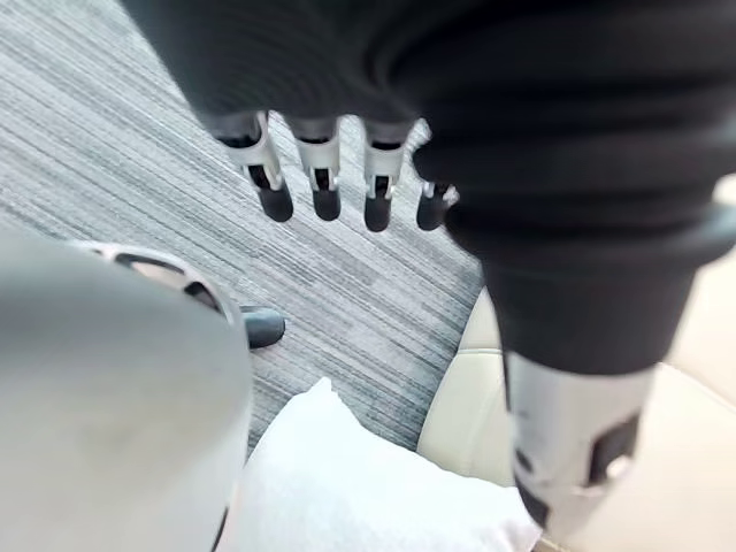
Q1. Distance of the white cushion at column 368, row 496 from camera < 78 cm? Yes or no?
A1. Yes

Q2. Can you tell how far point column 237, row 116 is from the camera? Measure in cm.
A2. 9.4

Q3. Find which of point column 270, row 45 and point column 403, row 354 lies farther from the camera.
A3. point column 403, row 354

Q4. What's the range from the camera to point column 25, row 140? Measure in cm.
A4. 50.3

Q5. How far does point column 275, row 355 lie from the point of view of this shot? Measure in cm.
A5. 56.6

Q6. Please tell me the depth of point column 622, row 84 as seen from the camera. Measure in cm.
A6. 4.3

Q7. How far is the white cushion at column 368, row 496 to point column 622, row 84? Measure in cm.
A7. 34.6

